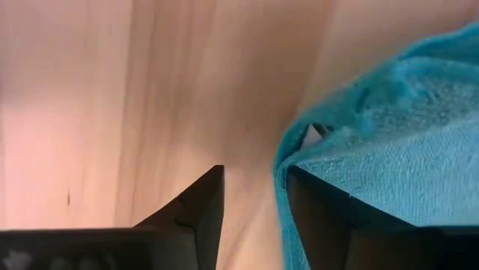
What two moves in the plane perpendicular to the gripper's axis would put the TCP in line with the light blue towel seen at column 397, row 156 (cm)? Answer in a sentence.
Slide 5.6 centimeters to the right and 1.2 centimeters up.

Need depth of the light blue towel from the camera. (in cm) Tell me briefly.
10.1 centimeters or so.

